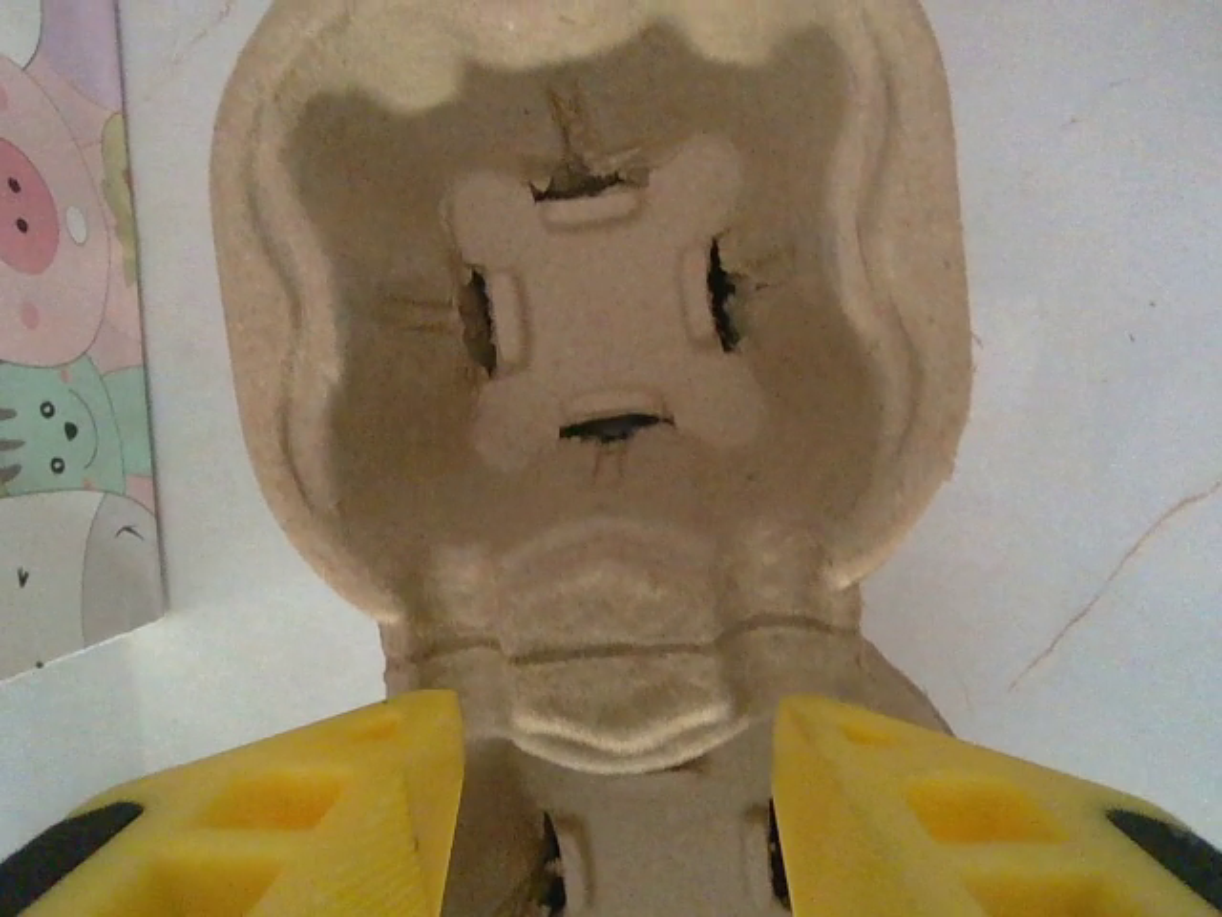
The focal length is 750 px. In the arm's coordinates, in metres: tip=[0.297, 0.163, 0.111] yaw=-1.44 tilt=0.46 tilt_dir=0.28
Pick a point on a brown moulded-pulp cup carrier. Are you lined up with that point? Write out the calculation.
Brown moulded-pulp cup carrier: pixel (590, 325)
Going straight down, the gripper lands at: (623, 695)
Offset right in the picture ≈ -0.009 m
Offset up in the picture ≈ 0.059 m
Picture right, in the arm's axes = (cos(yaw), sin(yaw)) = (cos(-1.44), sin(-1.44)) = (0.130, -0.991)
Picture up, in the arm's axes = (-sin(yaw), cos(yaw)) = (0.991, 0.130)
Move = offset right × picture right + offset up × picture up = -0.009 × (0.130, -0.991) + 0.059 × (0.991, 0.130) = (0.057, 0.017) m
Goal = tip + move = (0.297, 0.163) + (0.057, 0.017) = (0.354, 0.180) m
Distance to move = √(0.057² + 0.017²) = 0.059 m
Lined up (within 0.02 m)? 0.059 ≥ 0.02, so no
